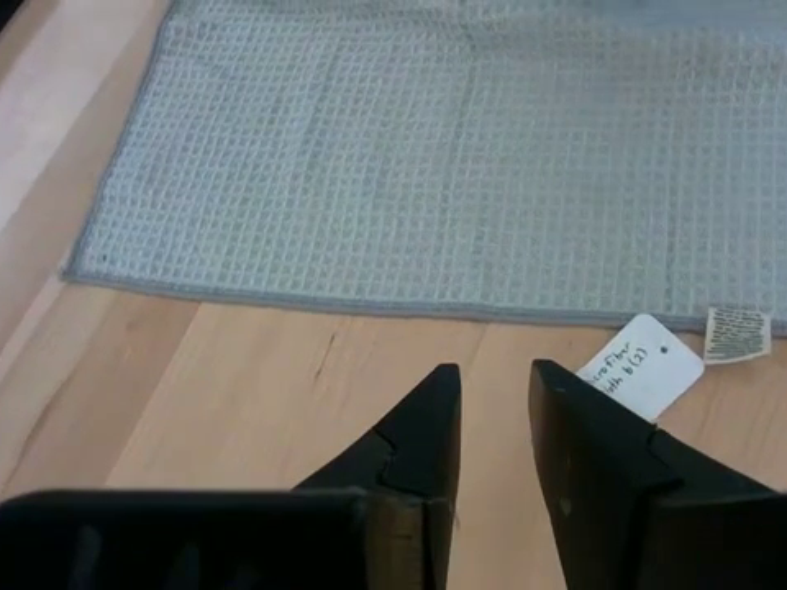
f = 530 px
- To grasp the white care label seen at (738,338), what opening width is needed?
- 2.6 cm
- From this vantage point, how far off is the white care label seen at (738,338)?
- It's about 22.6 cm away.
